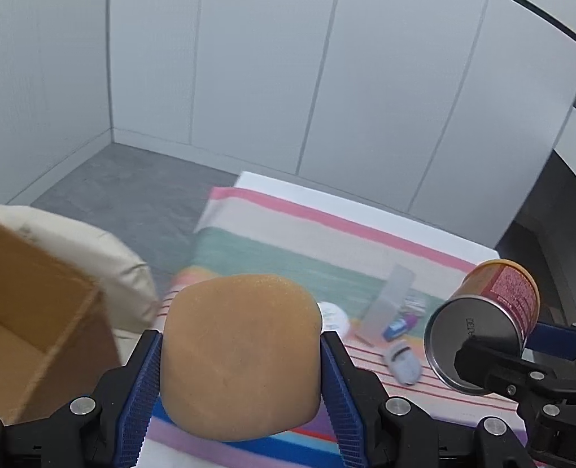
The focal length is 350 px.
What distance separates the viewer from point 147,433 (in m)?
0.266

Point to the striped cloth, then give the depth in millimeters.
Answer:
(297,259), 486 millimeters

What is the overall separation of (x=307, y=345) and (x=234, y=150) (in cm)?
133.6

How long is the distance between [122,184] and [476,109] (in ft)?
4.424

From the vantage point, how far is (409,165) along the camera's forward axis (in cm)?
122.2

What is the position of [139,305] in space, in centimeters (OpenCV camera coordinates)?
(-17.0, 8.2, 36.7)

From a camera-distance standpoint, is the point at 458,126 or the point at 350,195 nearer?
the point at 458,126

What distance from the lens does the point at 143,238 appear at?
1072 mm

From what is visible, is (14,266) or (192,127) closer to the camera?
(14,266)

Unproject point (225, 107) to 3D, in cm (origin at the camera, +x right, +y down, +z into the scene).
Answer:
(-22.9, -49.0, 126.1)

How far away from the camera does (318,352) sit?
11.5cm

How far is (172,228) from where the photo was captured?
1.137 metres

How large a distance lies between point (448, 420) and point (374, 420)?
368 mm

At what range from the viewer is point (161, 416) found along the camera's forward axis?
0.924 feet

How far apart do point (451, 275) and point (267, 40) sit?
3.153ft

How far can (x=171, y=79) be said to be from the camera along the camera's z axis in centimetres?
123.1

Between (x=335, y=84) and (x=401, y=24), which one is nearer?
(x=401, y=24)

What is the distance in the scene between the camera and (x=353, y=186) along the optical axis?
1.342 m
